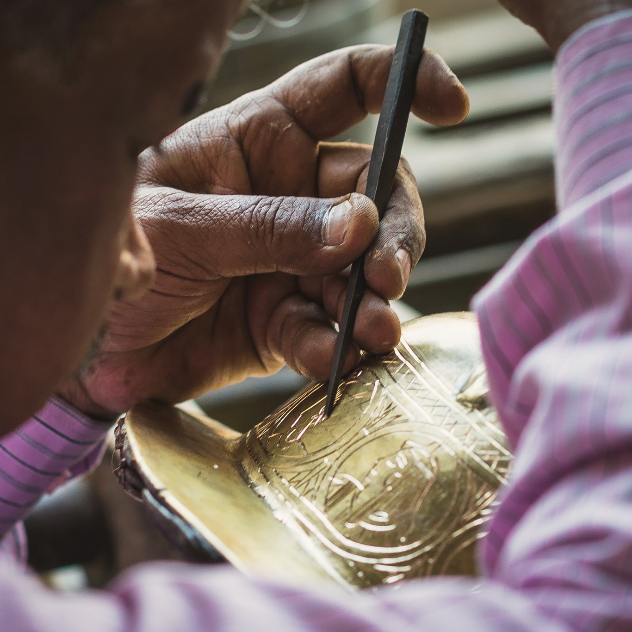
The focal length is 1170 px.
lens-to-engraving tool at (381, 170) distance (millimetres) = 376
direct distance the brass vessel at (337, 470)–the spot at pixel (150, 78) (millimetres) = 129
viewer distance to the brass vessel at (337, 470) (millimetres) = 342
